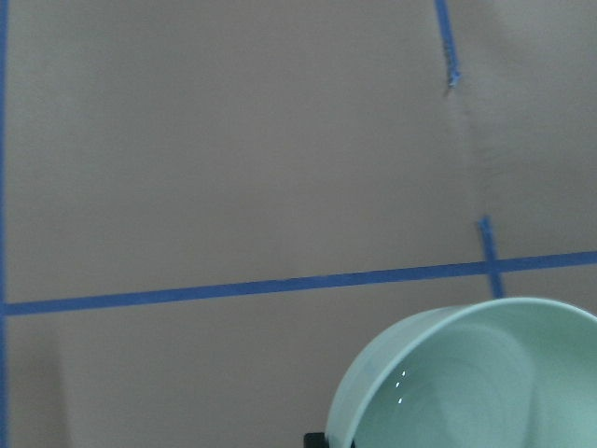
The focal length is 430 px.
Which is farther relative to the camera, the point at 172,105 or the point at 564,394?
the point at 172,105

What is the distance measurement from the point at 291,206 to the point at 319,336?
0.106 m

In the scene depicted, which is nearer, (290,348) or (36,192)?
(290,348)

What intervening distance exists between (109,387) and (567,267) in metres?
0.371

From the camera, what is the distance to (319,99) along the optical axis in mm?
372

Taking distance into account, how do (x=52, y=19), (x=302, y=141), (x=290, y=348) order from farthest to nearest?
(x=52, y=19) → (x=302, y=141) → (x=290, y=348)

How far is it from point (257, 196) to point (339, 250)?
3.17 inches

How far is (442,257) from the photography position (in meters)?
0.344

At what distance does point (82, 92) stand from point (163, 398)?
270 millimetres

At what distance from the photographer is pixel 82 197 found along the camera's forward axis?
1.204 feet

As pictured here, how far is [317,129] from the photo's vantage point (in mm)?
368

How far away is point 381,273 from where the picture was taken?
345 mm

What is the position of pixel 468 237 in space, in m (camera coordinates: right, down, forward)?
(0.135, 0.009, 0.346)

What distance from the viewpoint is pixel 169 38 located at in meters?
0.389

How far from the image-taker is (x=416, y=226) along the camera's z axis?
349 millimetres

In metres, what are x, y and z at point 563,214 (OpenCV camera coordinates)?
(0.211, -0.010, 0.345)

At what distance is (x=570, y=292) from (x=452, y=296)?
0.296 ft

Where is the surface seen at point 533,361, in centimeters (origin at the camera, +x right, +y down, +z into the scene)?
(10.7, 6.2, 19.7)

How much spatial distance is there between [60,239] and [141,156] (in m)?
0.096

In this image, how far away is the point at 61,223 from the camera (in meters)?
0.364

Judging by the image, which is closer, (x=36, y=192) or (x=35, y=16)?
(x=36, y=192)

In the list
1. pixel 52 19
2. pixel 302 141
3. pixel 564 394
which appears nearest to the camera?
pixel 564 394

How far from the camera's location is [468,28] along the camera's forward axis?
37.7cm
